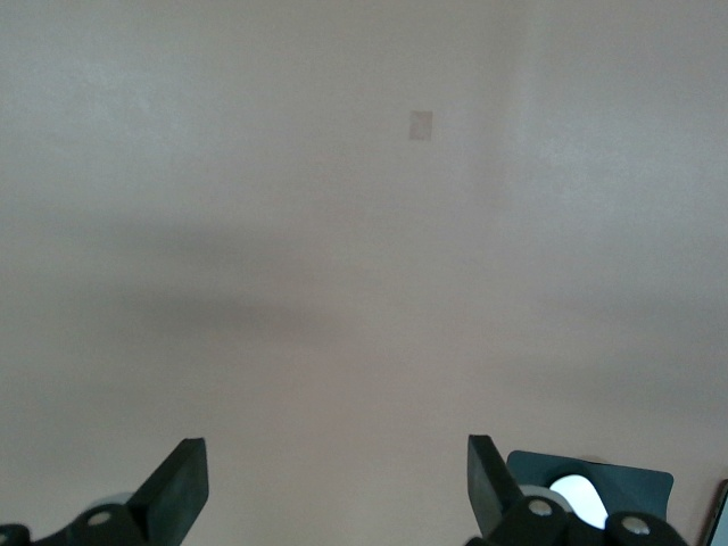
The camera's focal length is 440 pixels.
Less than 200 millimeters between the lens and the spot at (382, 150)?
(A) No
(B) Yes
(A) No

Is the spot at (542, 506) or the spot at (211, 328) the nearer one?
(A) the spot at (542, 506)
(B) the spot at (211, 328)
(A) the spot at (542, 506)

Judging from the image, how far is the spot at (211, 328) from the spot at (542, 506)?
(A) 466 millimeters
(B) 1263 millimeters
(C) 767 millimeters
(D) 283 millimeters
(A) 466 millimeters

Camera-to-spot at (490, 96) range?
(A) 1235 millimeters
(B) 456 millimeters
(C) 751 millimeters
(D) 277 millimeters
(B) 456 millimeters

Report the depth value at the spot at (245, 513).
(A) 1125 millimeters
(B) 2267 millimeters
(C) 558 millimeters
(C) 558 millimeters

